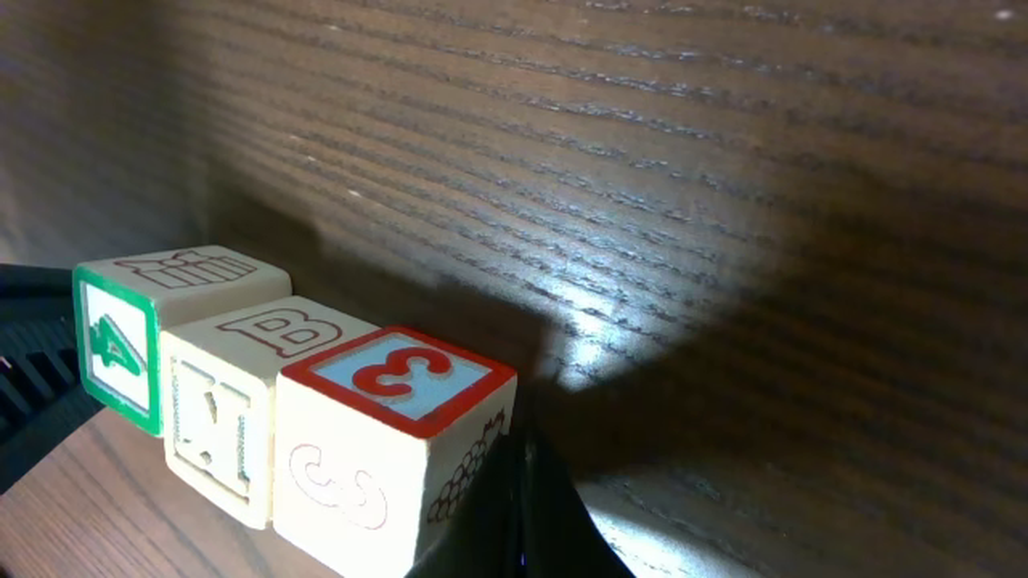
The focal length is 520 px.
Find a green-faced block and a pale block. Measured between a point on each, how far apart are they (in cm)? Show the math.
Green-faced block: pixel (151, 291), depth ≈ 10.1 cm
Pale block: pixel (394, 403), depth ≈ 8.1 cm
Offset across the image ≈ 5.5 cm
Depth offset = 10.1 - 8.1 = 2.0 cm
Straight-line distance = √(offset across the image² + depth offset²) = √(5.5² + 2.0²) = 5.9 cm
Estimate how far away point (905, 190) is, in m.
0.065
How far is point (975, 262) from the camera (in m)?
0.063
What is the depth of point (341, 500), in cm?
8.3
